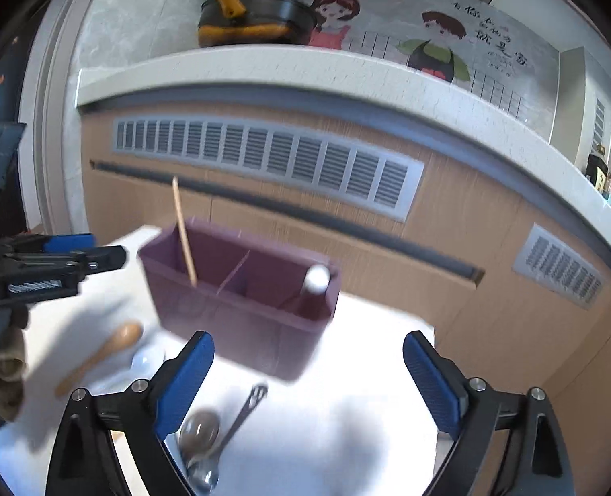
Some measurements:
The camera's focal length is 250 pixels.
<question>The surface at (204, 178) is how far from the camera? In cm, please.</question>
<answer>Its depth is about 36.7 cm.</answer>
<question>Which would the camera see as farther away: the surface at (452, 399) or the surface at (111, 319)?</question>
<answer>It's the surface at (111, 319).</answer>
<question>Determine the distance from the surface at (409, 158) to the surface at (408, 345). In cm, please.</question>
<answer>About 25.0 cm.</answer>
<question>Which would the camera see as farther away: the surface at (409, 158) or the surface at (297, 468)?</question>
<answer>Probably the surface at (409, 158).</answer>
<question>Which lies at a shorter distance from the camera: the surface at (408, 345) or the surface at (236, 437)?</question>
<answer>The surface at (408, 345) is nearer the lens.</answer>
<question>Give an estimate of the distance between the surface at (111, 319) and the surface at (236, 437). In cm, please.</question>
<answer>Just about 21.1 cm.</answer>
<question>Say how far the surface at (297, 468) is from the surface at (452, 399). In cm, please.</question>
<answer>Best guess: 17.6 cm.</answer>
